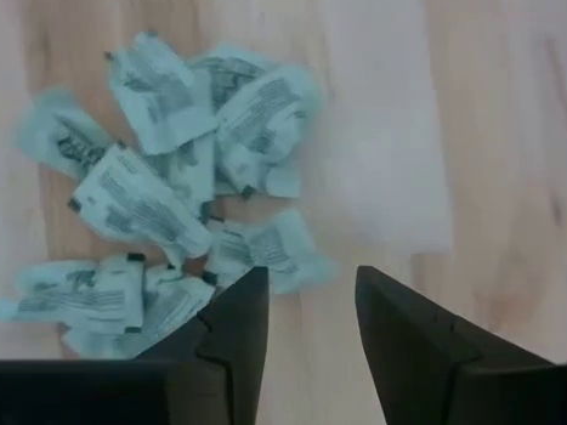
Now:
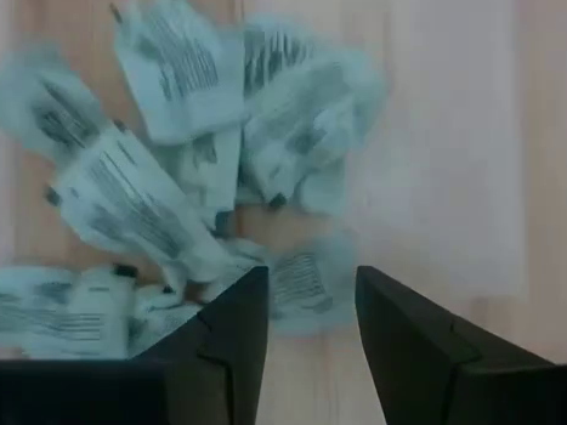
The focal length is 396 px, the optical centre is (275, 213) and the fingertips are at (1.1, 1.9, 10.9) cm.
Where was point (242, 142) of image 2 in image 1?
[214, 147]
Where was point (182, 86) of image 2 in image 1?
[164, 108]
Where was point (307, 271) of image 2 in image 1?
[276, 241]
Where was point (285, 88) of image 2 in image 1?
[243, 102]
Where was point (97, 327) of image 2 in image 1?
[120, 300]
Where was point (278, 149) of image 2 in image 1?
[243, 151]
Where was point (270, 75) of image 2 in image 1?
[231, 93]
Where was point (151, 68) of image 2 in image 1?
[139, 97]
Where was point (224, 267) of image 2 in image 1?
[211, 245]
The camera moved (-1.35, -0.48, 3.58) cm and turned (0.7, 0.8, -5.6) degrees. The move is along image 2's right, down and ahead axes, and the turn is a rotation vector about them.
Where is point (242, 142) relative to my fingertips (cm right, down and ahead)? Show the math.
Match in image 1: (214, 147)
Lens distortion: small
Corrected for the turn = (214, 147) rotated by (-0.7, -0.8, 5.6) degrees = (215, 146)
Parallax in x = 215 - 242 = -27 px
Pixels from centre = 215 - 275 = -60 px
Depth = (focal length * move right - pixels from centre * move ahead) / parallax = (396 * (-1.35) - (-60) * 3.58) / (-27) = (-534.6 - (-214.8)) / (-27) = -319.8 / (-27) = 11.8 cm
Right of the camera = (x - centre x) * depth / focal length = (242 - 275) * 11.8 / 396 = -1.0 cm
Down from the camera = (y - centre y) * depth / focal length = (142 - 213) * 11.8 / 396 = -2.1 cm
Offset = (right, down, depth) - fingertips = (-1.0, -2.1, 11.8) - (1.1, 1.9, 10.9) = (-2.1, -4.0, 0.9) cm
Would the fingertips close on that exact spot? no
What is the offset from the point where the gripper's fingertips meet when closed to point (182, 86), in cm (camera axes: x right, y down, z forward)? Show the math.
Match in image 1: (164, 108)
Lens distortion: small
Corrected for the turn = (164, 108) rotated by (-0.7, -0.8, 5.6) degrees = (169, 102)
Parallax in y = 102 - 86 = 16 px
Pixels from centre = 102 - 213 = -111 px
Depth = (focal length * move down - pixels from centre * move ahead) / parallax = (396 * (-0.48) - (-111) * 3.58) / 16 = (-190.08 - (-397.38)) / 16 = 207.3 / 16 = 13.0 cm
Right of the camera = (x - centre x) * depth / focal length = (182 - 275) * 13.0 / 396 = -3.1 cm
Down from the camera = (y - centre y) * depth / focal length = (86 - 213) * 13.0 / 396 = -4.2 cm
Offset = (right, down, depth) - fingertips = (-3.1, -4.2, 13.0) - (1.1, 1.9, 10.9) = (-4.2, -6.1, 2.1) cm
Would the fingertips close on that exact spot? no
